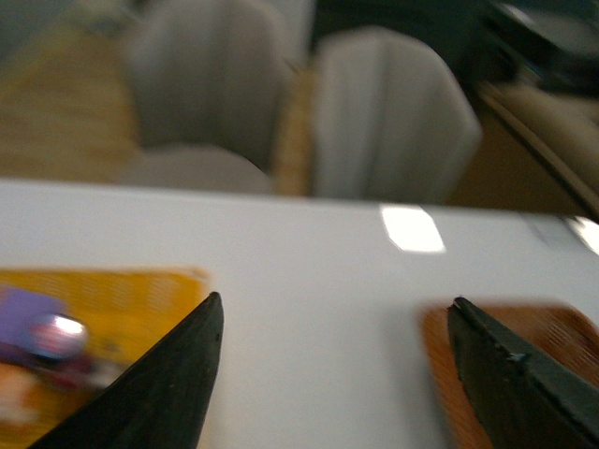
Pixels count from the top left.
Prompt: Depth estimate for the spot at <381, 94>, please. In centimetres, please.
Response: It's roughly 90.5 cm from the lens.

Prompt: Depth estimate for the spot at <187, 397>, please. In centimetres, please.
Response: It's roughly 7.8 cm from the lens.

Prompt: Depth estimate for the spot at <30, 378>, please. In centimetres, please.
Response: It's roughly 35.5 cm from the lens.

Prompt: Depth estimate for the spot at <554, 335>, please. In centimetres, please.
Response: It's roughly 48.4 cm from the lens.

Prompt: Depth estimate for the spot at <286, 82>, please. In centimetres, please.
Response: It's roughly 92.7 cm from the lens.

